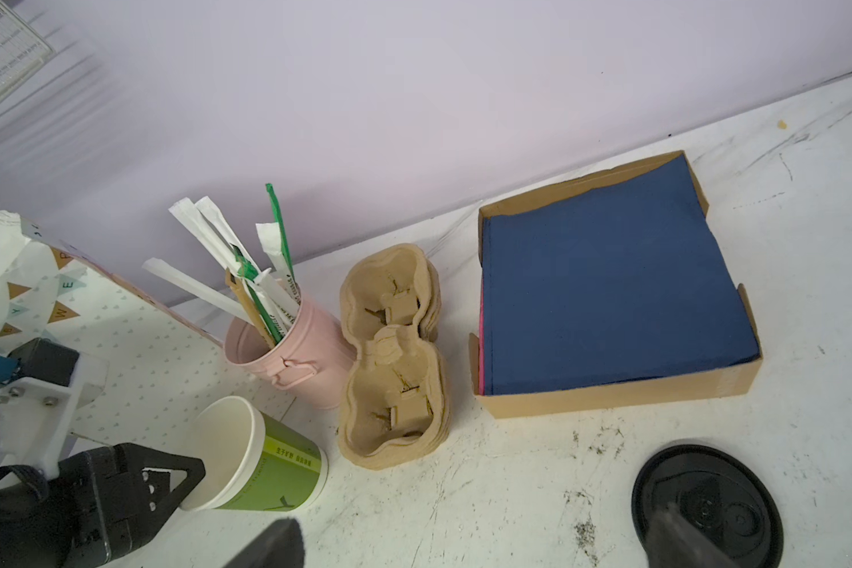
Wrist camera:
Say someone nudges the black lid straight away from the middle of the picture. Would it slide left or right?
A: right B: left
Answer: A
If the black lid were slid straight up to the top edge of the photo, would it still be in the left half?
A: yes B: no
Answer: B
